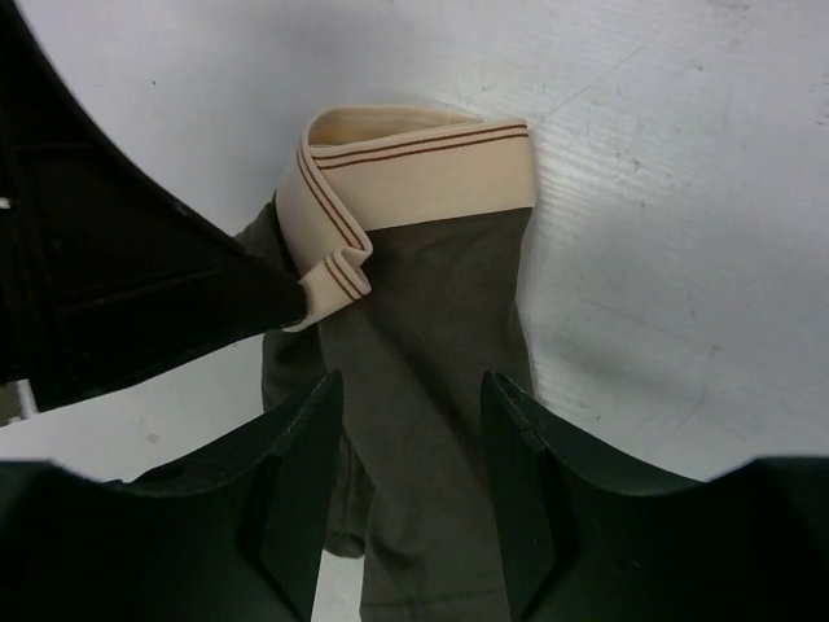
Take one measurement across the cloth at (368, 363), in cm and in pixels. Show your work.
Physical span ≈ 12.2 cm
Edges: (263, 362), (528, 367)
Apparent span = sqrt((528 - 263)^2 + (367 - 362)^2) = 265 px
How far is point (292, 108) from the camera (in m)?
0.237
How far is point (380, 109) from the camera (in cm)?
21.2
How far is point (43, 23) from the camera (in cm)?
27.8
